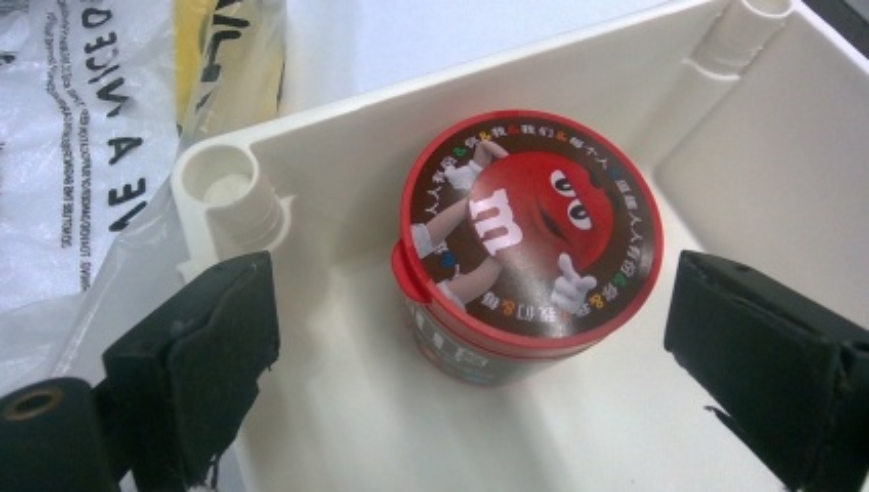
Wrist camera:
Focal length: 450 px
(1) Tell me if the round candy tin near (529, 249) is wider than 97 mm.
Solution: no
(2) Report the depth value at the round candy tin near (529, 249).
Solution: 10.2 cm
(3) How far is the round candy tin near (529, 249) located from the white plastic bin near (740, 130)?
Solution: 12.3 cm
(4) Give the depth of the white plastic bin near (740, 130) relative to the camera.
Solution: 16.7 cm
